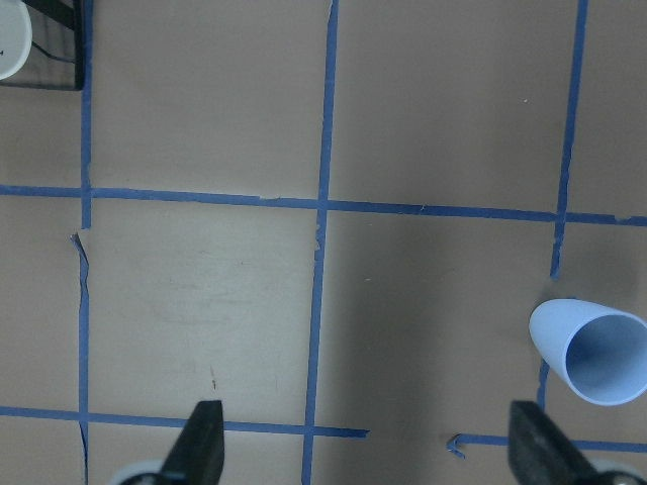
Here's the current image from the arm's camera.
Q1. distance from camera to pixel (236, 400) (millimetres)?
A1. 494mm

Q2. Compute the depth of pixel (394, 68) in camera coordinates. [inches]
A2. 18.2in

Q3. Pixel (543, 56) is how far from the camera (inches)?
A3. 18.1in

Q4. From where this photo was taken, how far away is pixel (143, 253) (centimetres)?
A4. 48.0cm

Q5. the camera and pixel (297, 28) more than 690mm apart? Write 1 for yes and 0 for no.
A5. 0

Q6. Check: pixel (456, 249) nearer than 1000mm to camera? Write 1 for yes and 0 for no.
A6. 1

